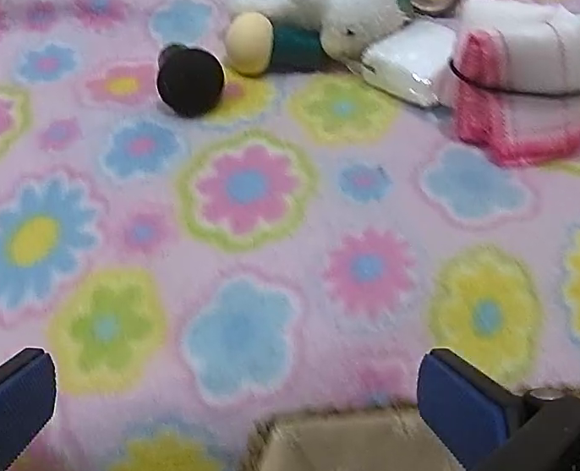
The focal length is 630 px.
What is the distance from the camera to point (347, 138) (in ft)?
1.11

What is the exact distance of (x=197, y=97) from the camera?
34.4cm

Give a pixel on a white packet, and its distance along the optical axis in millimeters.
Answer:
[407, 65], 350 millimeters

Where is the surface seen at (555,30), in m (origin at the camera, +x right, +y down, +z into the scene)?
(0.134, -0.100, 0.283)

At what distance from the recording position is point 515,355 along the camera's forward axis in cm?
24.5

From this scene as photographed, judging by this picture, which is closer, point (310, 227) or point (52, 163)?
point (310, 227)

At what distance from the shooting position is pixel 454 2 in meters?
0.42

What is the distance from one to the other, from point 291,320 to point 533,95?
170 millimetres

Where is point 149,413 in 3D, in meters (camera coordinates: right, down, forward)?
(-0.055, 0.071, 0.240)

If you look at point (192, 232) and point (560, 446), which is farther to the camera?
point (192, 232)

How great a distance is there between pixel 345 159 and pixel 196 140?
3.16 inches

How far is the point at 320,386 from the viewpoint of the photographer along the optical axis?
0.794 ft

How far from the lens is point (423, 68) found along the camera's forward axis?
0.34 metres

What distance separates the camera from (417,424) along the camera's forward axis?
0.23 metres

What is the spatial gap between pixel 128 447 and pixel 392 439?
10.4cm

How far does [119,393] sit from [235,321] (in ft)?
0.18

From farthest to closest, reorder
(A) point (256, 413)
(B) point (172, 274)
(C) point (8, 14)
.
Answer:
(C) point (8, 14) > (B) point (172, 274) > (A) point (256, 413)

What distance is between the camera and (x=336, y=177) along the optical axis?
31.2cm

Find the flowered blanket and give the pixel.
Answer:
[234, 200]
